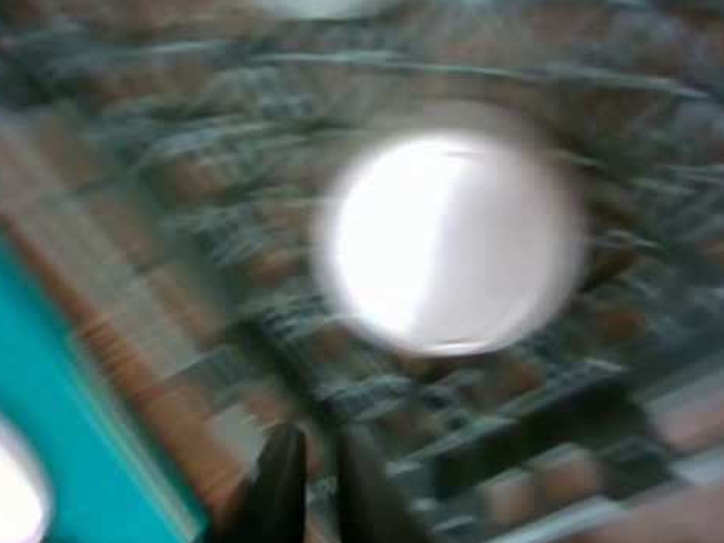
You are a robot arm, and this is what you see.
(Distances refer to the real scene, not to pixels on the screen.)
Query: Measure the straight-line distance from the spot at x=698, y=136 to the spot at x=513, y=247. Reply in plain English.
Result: A straight line from the spot at x=698, y=136 to the spot at x=513, y=247 would be 127 millimeters long.
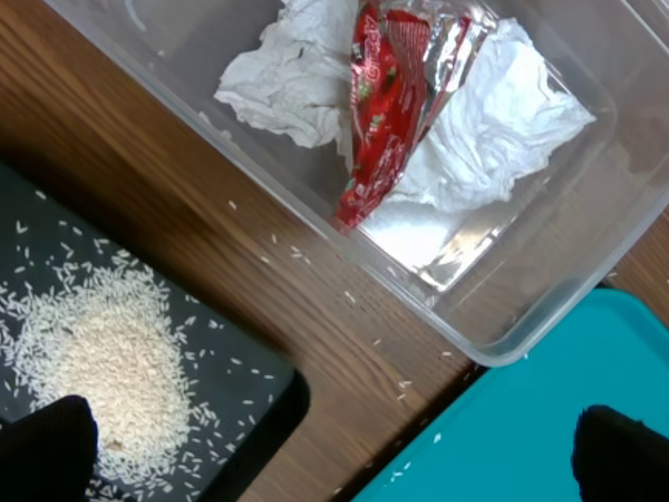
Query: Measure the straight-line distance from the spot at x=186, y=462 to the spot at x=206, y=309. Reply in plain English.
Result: A straight line from the spot at x=186, y=462 to the spot at x=206, y=309 would be 112 millimeters long.
